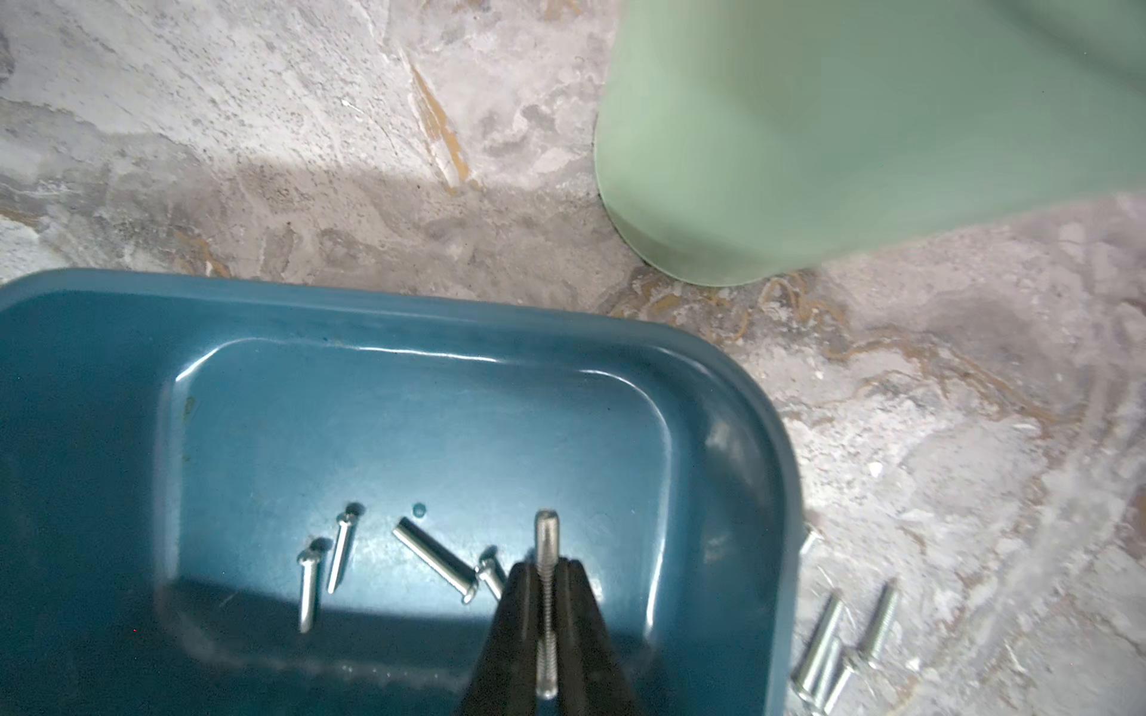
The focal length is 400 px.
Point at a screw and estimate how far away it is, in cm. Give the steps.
Position in the image: (424, 545)
Endpoints: (401, 519), (476, 594)
Size in pixels = √((476 - 401)² + (594 - 519)²) = 106 px
Actual size ≈ 4.4 cm
Distance = focal length · actual size / size in pixels = 400 · 4.4 / 106 = 16.6 cm
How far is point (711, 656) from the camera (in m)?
0.14
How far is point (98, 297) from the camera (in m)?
0.11
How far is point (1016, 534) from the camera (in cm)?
17.8
